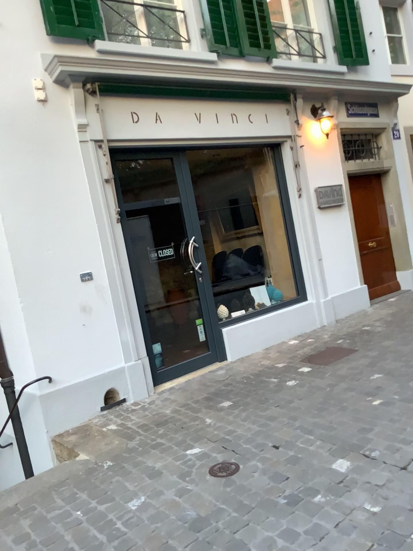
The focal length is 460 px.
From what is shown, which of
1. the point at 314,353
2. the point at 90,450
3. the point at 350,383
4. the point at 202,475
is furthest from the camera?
the point at 314,353

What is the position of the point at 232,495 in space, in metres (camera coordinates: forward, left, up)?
(2.45, -0.14, -1.21)

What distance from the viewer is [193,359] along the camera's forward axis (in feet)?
16.1

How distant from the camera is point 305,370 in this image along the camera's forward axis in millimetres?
4219

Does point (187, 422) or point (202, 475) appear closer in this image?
point (202, 475)

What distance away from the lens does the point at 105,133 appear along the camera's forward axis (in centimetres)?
425

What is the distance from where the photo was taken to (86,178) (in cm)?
419

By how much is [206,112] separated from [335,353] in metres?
2.85

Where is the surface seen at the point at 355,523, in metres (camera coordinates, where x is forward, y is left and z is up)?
(2.09, -0.68, -1.16)

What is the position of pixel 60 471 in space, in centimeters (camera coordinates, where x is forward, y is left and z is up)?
(305, 97, -135)

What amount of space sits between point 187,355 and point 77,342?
1.33 metres

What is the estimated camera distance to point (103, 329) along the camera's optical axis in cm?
420

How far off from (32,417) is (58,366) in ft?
1.67

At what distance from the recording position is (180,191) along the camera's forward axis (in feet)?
16.1

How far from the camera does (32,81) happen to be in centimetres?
393

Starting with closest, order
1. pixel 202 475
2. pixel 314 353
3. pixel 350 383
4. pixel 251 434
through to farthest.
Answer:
pixel 202 475 < pixel 251 434 < pixel 350 383 < pixel 314 353

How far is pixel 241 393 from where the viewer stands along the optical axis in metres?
3.91

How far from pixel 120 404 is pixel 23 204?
1949 millimetres

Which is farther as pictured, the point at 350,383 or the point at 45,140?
the point at 45,140

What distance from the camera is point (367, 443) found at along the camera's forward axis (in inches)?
108

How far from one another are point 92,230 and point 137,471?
2181mm

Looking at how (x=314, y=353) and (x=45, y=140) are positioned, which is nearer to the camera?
(x=45, y=140)

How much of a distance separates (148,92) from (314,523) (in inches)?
158
